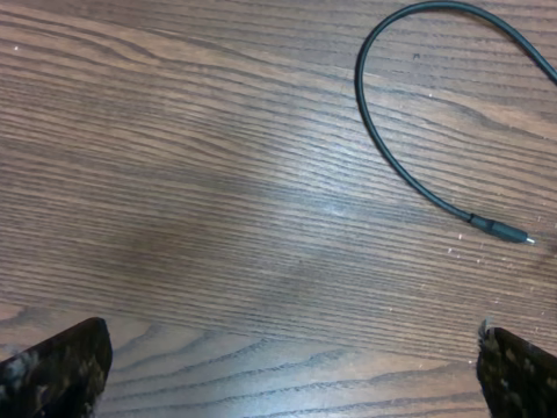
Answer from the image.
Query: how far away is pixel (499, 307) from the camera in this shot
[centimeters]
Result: 23 centimeters.
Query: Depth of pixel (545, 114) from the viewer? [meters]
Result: 0.22 meters.
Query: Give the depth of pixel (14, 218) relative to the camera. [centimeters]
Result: 22 centimeters.
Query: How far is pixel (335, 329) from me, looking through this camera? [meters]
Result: 0.22 meters.
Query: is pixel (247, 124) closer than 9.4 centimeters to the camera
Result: No.
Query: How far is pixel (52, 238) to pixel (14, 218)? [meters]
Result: 0.02 meters.
